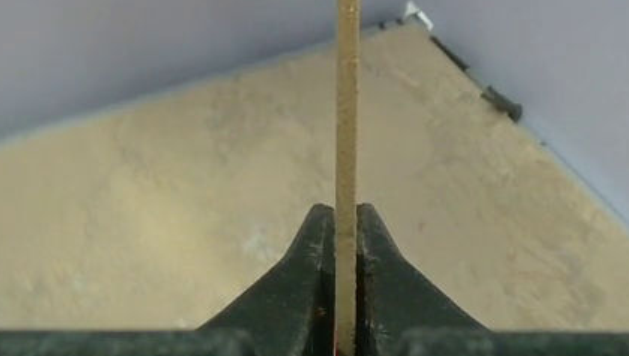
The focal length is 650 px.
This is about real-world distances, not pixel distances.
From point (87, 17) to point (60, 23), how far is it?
0.089ft

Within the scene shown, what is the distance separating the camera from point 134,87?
784 millimetres

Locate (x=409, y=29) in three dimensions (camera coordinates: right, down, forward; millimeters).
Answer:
(128, -199, 855)

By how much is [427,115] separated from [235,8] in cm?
26.1

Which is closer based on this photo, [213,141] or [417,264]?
[417,264]

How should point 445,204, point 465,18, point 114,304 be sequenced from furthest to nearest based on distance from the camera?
point 465,18, point 445,204, point 114,304

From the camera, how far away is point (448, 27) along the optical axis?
855mm

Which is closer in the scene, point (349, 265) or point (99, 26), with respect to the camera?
point (349, 265)

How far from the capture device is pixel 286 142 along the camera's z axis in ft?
2.333

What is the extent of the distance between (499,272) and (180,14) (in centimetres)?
44.8

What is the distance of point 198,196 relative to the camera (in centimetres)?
65.7

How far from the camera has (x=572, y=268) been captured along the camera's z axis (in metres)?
0.630

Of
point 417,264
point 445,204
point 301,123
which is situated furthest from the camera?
point 301,123

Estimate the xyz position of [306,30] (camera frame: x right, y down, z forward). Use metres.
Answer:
(-0.010, -0.196, 0.857)

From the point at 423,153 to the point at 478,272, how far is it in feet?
0.510

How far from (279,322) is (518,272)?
582mm

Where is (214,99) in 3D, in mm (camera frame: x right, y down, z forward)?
(-112, -90, 745)

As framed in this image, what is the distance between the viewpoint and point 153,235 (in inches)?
24.59

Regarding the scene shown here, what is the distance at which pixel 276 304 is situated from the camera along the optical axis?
88 millimetres

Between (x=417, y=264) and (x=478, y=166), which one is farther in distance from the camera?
(x=478, y=166)

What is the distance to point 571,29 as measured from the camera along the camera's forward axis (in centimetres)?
67.2

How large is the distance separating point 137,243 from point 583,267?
0.431 metres

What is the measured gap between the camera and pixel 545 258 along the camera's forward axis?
0.635 m
